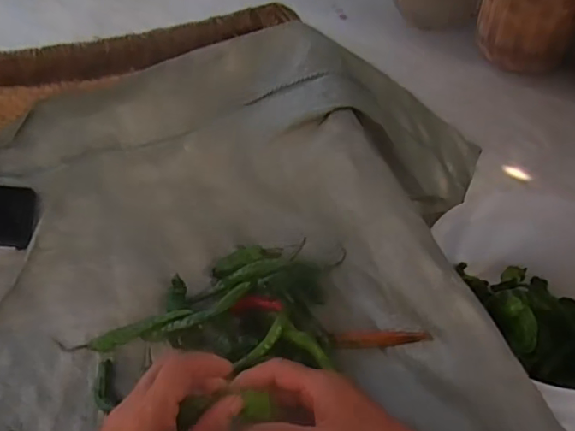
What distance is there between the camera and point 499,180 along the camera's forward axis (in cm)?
132.4

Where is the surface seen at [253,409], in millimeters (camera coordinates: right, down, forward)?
(-23, 133, 350)

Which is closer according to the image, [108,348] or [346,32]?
[108,348]

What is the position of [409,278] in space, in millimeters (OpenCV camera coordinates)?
(111, 57, 464)

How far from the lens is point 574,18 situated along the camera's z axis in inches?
59.19

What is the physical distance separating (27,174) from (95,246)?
0.473ft

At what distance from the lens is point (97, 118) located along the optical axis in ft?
2.05

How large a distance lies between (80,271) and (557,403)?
509mm

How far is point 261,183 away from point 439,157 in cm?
25.6

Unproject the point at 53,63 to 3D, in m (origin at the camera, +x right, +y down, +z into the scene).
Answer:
(-0.267, -0.174, 0.581)

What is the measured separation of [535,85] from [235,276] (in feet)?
4.79

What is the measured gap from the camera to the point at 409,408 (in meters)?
0.43

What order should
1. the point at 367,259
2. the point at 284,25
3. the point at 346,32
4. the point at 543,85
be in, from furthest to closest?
the point at 346,32 → the point at 543,85 → the point at 284,25 → the point at 367,259

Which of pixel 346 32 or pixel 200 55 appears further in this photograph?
pixel 346 32

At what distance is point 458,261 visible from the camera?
67.6 cm

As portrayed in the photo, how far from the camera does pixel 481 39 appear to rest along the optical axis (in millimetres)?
1673

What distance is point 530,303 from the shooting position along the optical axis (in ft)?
1.99

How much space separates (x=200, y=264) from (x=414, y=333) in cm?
23.5

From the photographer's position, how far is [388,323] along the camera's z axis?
0.47m

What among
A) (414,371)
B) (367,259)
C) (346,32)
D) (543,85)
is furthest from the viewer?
(346,32)

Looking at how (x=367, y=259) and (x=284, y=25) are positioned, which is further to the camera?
(x=284, y=25)

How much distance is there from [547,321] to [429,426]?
0.918 ft

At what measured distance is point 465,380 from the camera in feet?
1.38
